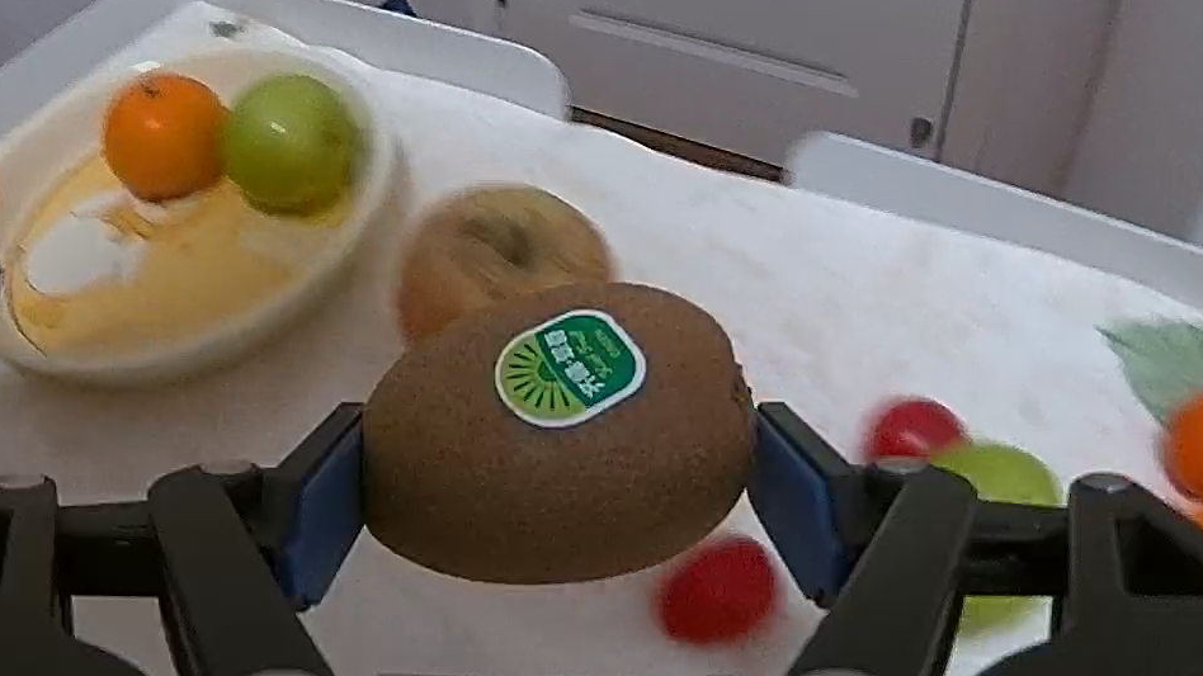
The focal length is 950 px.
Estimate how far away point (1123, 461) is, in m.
0.27
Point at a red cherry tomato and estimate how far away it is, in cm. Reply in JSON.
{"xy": [907, 428], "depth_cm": 26.4}
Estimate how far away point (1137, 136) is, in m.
0.65
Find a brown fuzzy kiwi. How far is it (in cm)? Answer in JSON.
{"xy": [477, 491], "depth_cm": 11.6}
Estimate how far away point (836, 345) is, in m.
0.32
